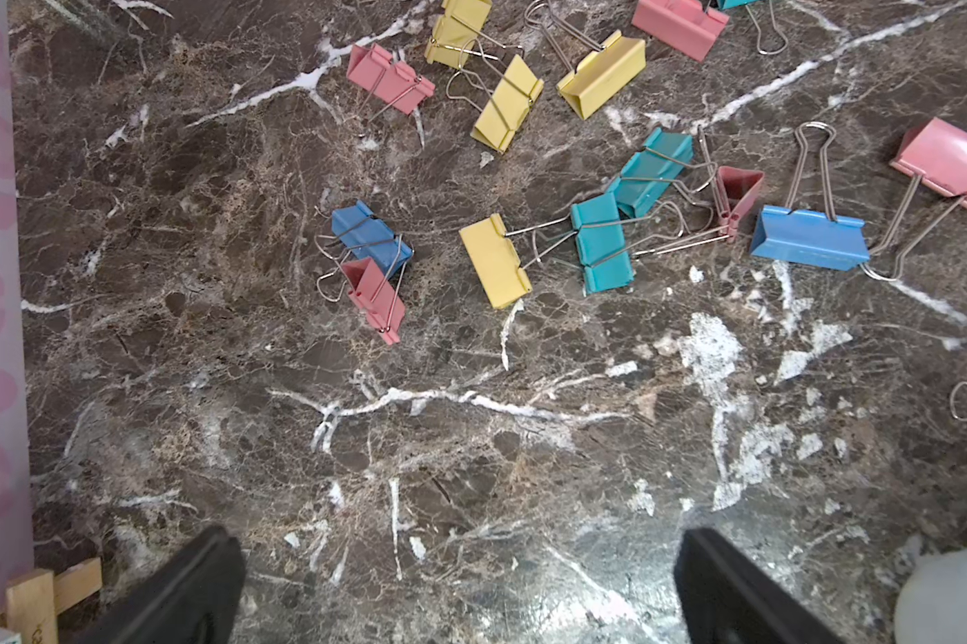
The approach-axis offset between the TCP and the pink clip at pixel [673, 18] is 25.6cm.
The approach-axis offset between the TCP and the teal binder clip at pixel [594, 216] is 20.2cm.
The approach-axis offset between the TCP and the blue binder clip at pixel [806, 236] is 17.5cm.
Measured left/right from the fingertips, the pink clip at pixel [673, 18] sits 13.0cm right.
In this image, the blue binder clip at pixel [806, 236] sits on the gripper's right.
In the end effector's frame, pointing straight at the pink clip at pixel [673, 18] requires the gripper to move up.
